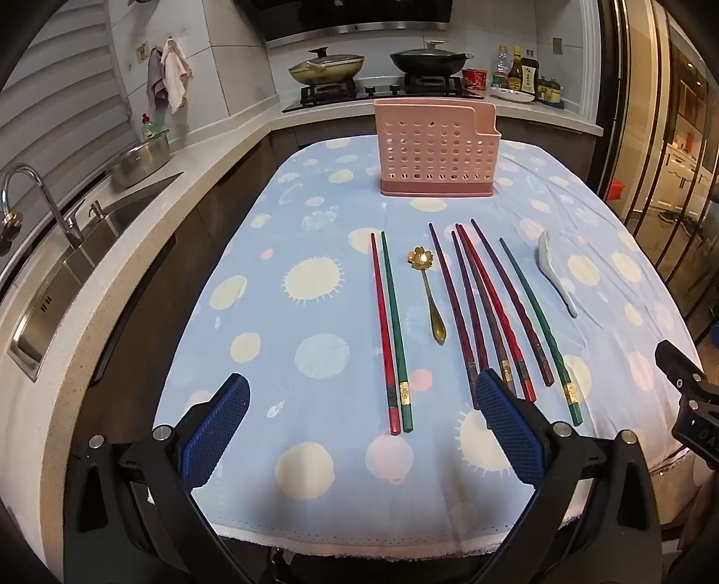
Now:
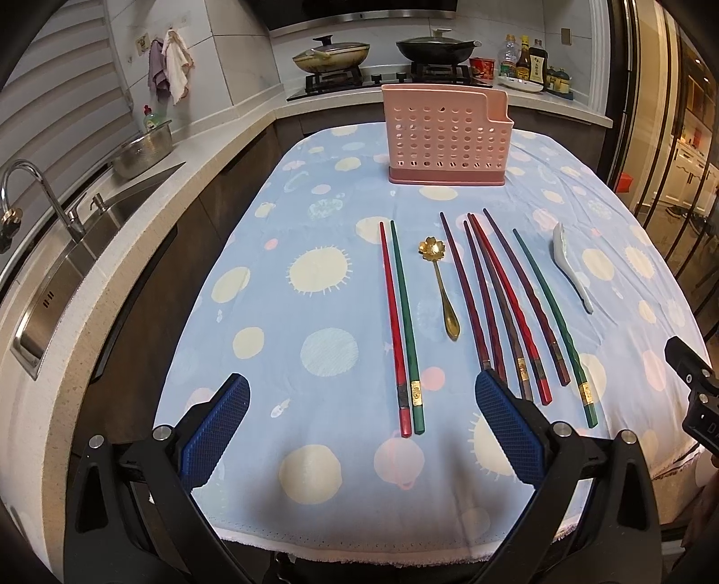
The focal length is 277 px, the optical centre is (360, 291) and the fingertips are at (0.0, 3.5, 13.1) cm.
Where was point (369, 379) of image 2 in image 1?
[360, 380]
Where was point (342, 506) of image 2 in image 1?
[335, 501]
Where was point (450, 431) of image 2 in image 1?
[438, 429]
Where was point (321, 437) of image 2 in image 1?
[315, 436]
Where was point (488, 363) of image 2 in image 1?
[473, 365]
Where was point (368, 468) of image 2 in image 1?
[360, 464]
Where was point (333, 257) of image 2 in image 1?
[326, 267]
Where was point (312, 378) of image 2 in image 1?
[307, 380]
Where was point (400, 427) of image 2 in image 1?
[389, 426]
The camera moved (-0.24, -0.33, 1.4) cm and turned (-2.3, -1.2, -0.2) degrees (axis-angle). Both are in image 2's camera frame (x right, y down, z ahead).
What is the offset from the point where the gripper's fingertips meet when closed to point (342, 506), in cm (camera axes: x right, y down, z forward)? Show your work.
Same point in image 1: (335, 501)
Lens distortion: too large to triangulate
Depth ≈ 14.3 cm
Right of the camera ≈ -1.2 cm
Down from the camera ≈ 14.2 cm
Offset = (right, down, depth) − fingertips = (-1.2, 14.2, 14.3) − (0.0, 3.5, 13.1) = (-1.2, 10.7, 1.2) cm
Between the fingers? no
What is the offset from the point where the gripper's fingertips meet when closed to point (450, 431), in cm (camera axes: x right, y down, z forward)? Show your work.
Same point in image 1: (438, 429)
Lens distortion: large, but it has little effect on this depth
With the camera's turn undone = (438, 429) rotated by (2.3, 1.2, 0.2) degrees = (442, 416)
Disparity in y = 416 − 431 = -15 px
Pixels from centre = 416 − 291 = 125 px
Depth = (focal length × move down − pixels from centre × move ahead) / disparity = (277 × (-0.33) − 125 × 1.4) / (-15) = (-91.41 − 175) / (-15) = -266.41 / (-15) = 17.8 cm
Right of the camera ≈ 6.7 cm
Down from the camera ≈ 10.4 cm
Offset = (right, down, depth) − fingertips = (6.7, 10.4, 17.8) − (0.0, 3.5, 13.1) = (6.7, 6.9, 4.7) cm
Between the fingers? no
